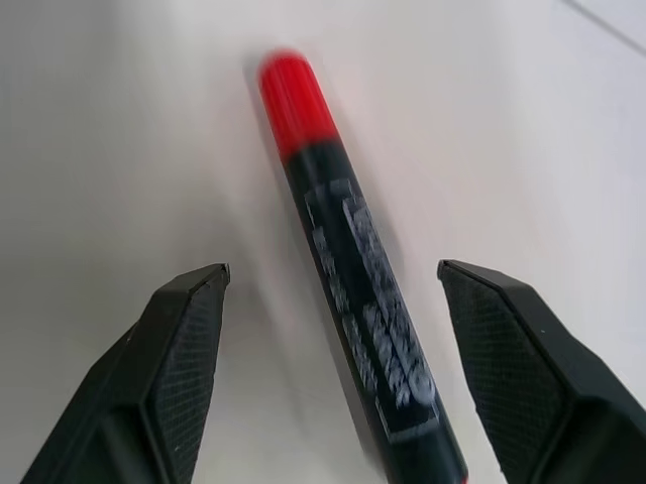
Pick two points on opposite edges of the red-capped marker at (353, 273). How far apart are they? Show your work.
Physical size ≈ 1.7 cm
Edges: (323, 286), (387, 261)
Size in pixels = √((387 − 323)² + (286 − 261)²) = 69 px
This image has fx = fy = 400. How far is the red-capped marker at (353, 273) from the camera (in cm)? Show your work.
Depth = focal length × physical size ÷ size in pixels = 400 × 1.7 ÷ 69 = 9.9 cm
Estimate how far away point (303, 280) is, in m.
0.109
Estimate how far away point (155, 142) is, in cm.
10.9
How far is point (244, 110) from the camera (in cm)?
11.9
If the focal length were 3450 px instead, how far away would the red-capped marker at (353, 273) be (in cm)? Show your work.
Depth = focal length × physical size ÷ size in pixels = 3450 × 1.7 ÷ 69 = 85.0 cm
